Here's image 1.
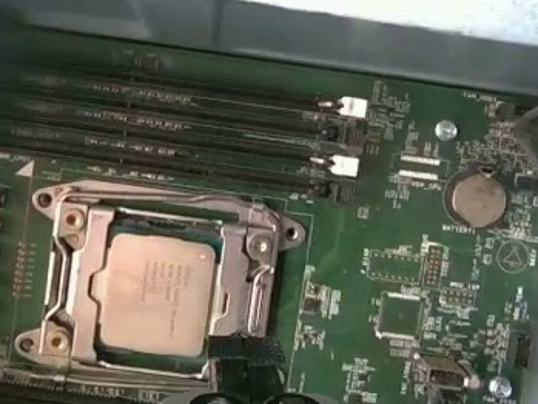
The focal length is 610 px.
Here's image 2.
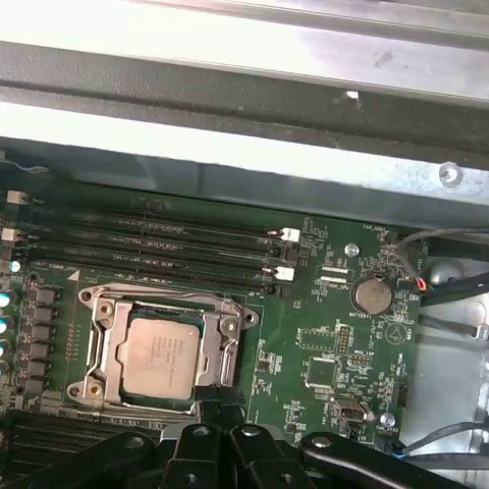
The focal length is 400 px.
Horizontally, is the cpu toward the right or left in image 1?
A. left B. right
A.
